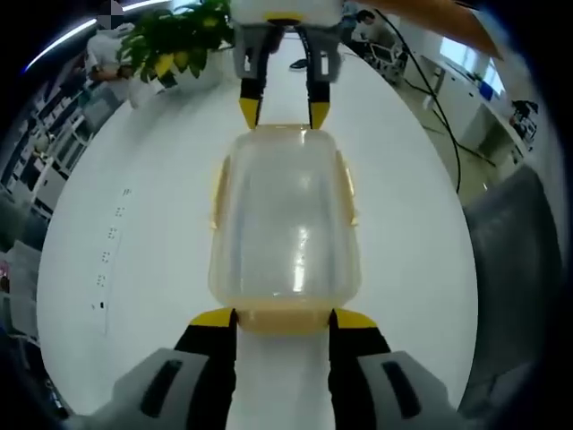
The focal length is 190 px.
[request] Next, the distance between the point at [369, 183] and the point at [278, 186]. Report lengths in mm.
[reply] Roughly 141mm
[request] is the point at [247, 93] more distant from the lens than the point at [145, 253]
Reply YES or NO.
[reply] NO
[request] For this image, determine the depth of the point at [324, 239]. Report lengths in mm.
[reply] Roughly 159mm
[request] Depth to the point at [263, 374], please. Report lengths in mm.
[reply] Roughly 147mm
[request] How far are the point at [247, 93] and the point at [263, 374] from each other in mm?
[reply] Roughly 286mm
